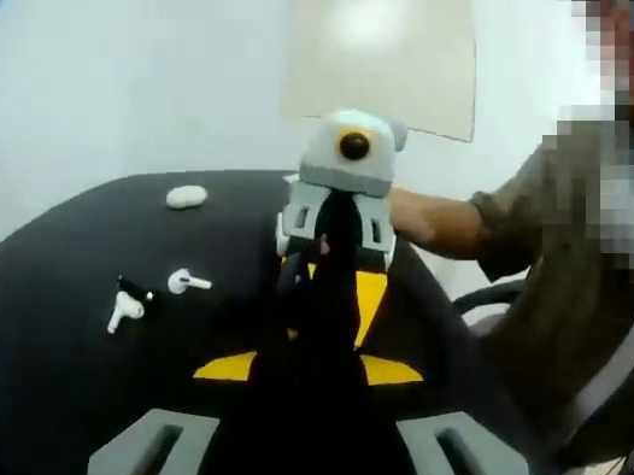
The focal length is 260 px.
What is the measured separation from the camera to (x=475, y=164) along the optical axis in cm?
69.5

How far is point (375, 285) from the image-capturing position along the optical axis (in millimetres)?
149

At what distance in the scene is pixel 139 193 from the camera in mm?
414

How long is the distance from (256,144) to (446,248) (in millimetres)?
517

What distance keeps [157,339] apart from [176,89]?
66.2 cm

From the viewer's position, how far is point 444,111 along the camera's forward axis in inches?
24.34

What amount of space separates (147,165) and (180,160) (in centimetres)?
11.1

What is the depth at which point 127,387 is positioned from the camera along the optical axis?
8.6 cm

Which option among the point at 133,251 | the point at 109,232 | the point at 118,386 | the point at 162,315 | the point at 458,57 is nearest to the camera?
the point at 118,386

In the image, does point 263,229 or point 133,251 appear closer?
point 133,251

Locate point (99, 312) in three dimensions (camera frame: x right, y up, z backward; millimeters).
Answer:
(-156, -54, -128)

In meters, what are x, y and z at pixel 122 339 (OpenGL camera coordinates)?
(-0.119, -0.063, -0.114)

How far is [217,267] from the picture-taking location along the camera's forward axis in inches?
7.96

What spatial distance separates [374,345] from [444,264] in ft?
2.606

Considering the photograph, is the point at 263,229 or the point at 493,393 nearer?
the point at 493,393

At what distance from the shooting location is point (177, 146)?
58.7 cm

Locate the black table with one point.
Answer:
[60,304]

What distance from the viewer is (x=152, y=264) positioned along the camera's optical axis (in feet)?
0.639
